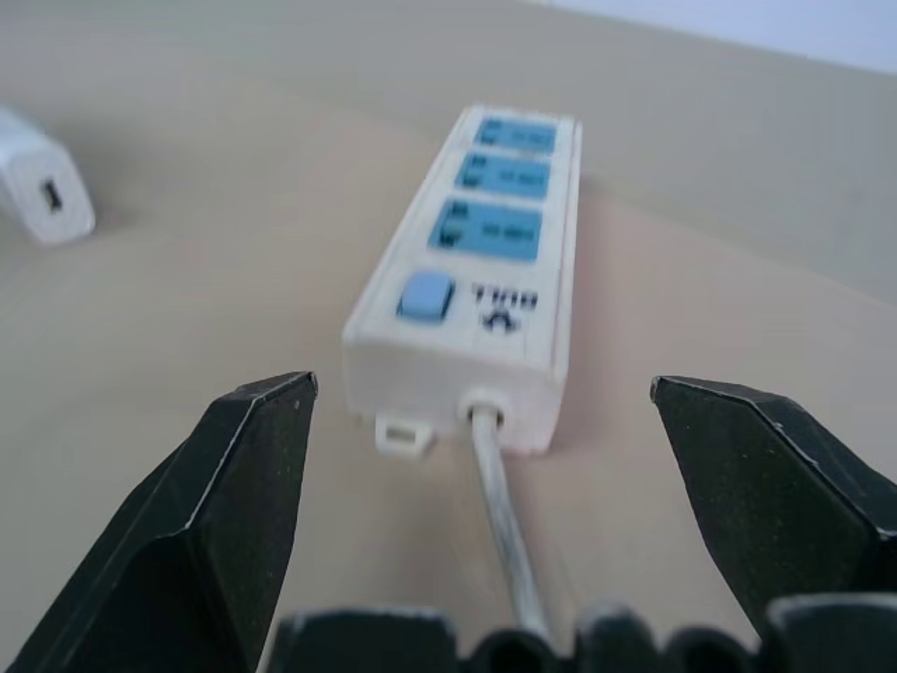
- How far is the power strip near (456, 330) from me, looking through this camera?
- ~149 millimeters
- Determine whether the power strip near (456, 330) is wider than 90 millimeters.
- no
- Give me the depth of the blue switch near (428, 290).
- ~157 millimeters
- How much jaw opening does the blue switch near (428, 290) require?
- ~13 millimeters
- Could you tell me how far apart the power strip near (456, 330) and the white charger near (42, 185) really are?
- ~176 millimeters
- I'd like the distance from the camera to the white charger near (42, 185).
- ~209 millimeters
